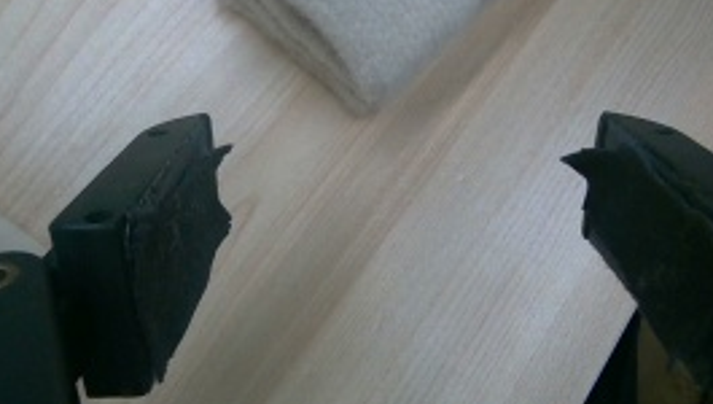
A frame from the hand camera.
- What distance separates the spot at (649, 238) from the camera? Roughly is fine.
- 86 mm
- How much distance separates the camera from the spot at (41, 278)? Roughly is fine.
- 70 mm
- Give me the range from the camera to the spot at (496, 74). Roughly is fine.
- 212 mm
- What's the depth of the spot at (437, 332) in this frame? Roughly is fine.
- 192 mm
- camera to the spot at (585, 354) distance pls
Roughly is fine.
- 196 mm
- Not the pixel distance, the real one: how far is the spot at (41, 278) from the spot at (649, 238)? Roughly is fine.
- 82 mm
